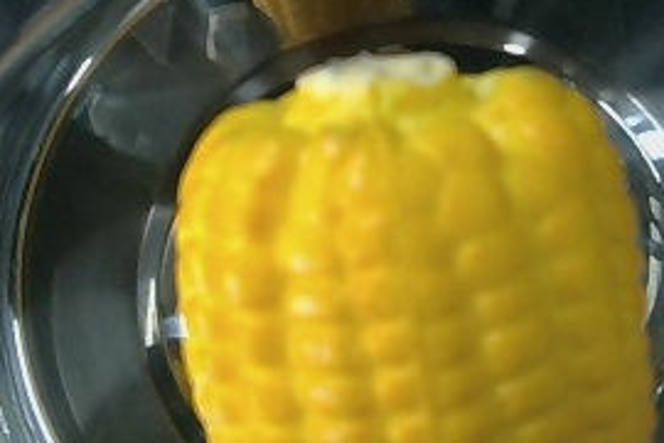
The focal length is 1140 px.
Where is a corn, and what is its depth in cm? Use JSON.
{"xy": [416, 353], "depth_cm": 11.4}
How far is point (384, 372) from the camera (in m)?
0.115
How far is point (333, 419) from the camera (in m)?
0.116
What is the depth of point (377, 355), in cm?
11.4
